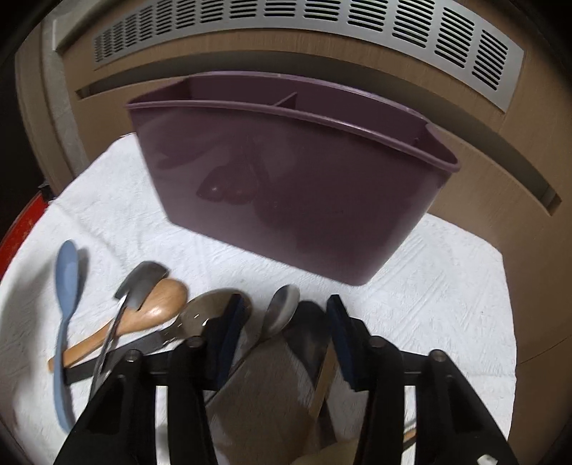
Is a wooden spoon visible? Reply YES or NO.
YES
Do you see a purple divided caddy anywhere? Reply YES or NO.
YES
